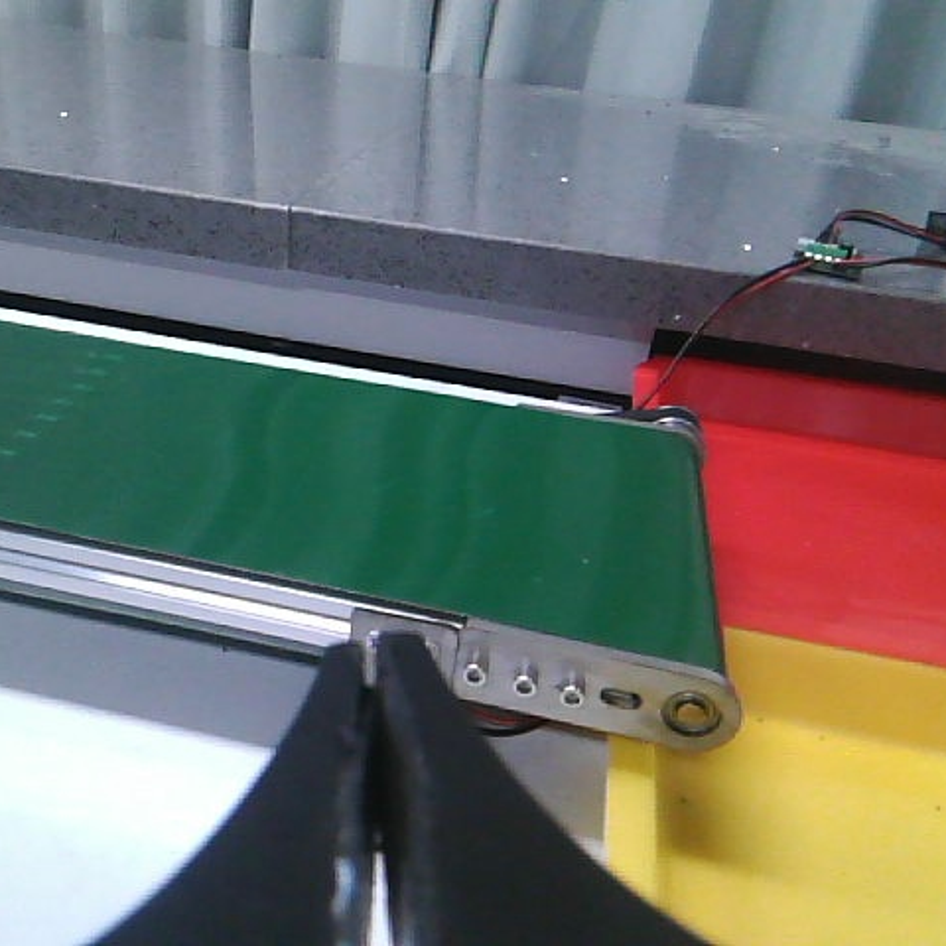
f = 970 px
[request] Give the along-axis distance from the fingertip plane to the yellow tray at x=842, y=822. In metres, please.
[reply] About 0.161 metres, forward only.
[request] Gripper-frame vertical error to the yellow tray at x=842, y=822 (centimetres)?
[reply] It's 15.6 centimetres down.
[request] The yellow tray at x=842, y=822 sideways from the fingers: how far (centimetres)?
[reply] From here, 15.2 centimetres to the right.
